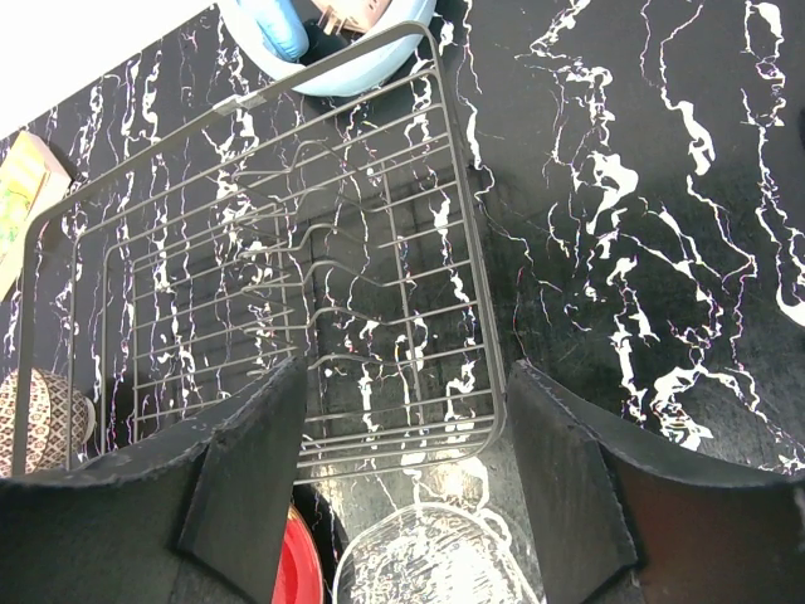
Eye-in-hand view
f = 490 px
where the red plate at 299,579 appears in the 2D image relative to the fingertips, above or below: below
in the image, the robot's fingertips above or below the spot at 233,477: above
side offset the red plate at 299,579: left 8.0 cm
